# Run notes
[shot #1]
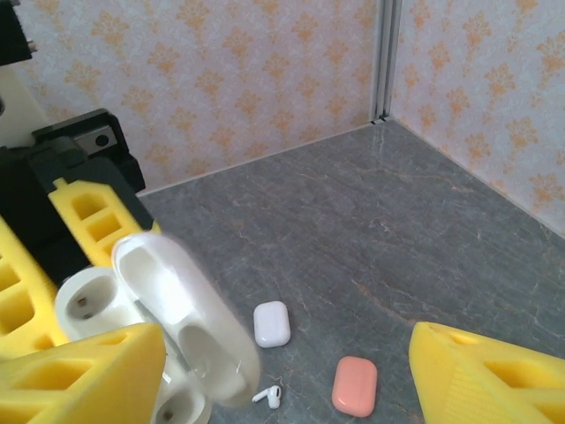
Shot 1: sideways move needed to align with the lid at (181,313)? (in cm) Left by 3.0 cm
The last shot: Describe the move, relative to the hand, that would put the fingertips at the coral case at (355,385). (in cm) Right by 7.4 cm, down by 25.8 cm, forward by 17.9 cm
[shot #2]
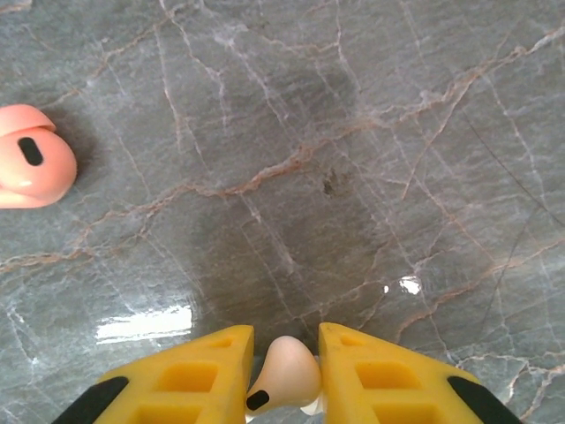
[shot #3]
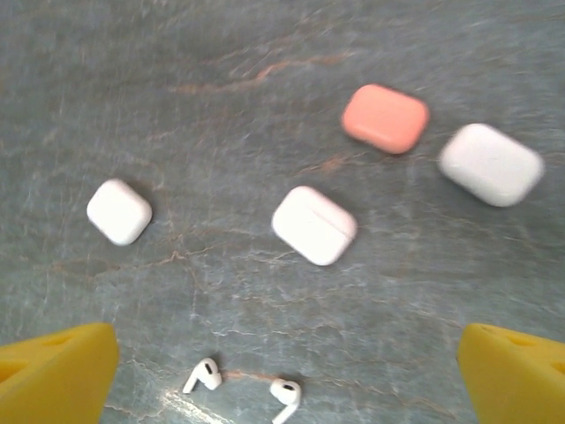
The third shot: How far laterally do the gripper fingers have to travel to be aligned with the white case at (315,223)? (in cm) Right by 2.1 cm
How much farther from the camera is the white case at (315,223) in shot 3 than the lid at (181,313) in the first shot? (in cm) 15.2 cm
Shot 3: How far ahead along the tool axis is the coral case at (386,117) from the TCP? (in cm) Roughly 19.4 cm
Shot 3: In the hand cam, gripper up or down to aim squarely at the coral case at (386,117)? Up
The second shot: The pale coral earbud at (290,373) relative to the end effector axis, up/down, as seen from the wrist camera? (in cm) Down by 0.2 cm
